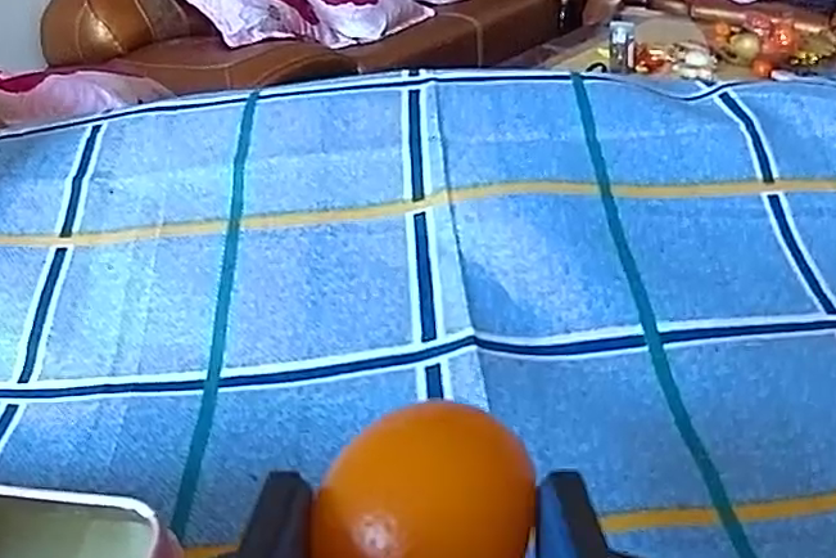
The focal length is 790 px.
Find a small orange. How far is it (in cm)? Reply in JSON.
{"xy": [425, 509], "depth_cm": 10.7}
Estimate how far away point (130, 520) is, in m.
0.16
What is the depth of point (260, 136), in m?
0.34
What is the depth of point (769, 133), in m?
0.34
